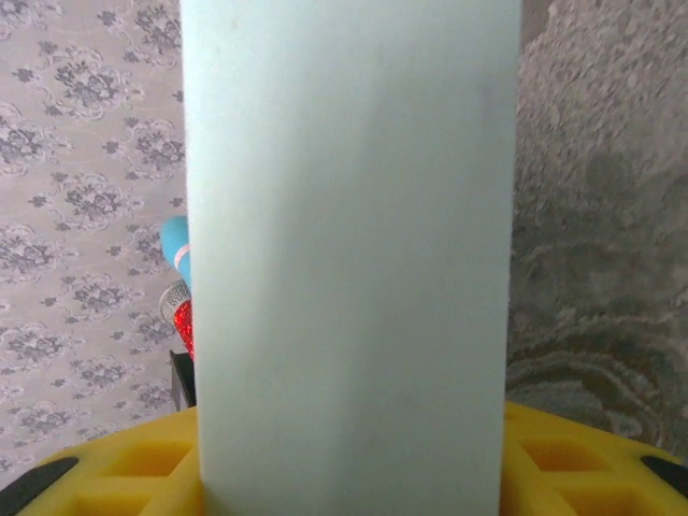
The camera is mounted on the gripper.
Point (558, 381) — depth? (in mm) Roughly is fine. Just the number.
126
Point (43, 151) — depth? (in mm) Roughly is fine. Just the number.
387
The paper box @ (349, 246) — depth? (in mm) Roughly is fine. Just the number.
54
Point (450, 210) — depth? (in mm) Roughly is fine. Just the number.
53
